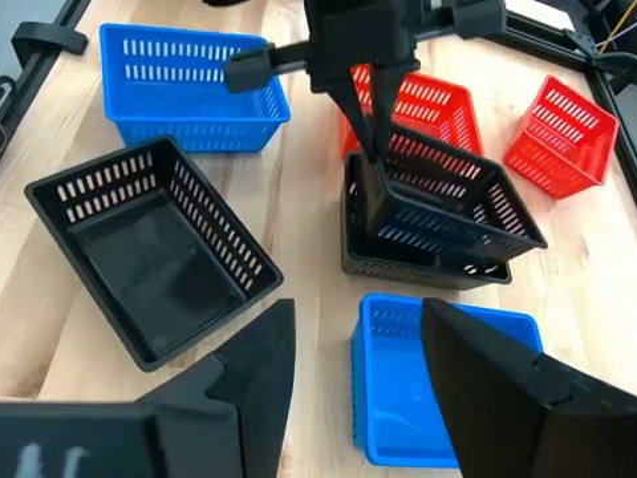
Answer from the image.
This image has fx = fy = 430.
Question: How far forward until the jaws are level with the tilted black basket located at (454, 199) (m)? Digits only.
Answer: 0.326

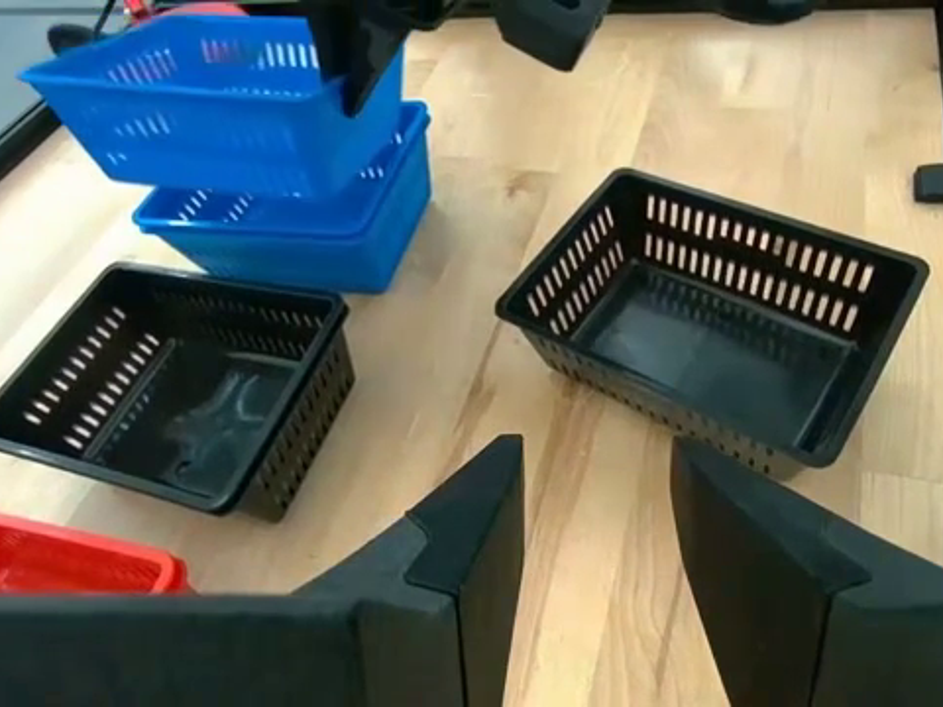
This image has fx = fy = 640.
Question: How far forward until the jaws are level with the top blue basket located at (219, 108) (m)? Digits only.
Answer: 0.197

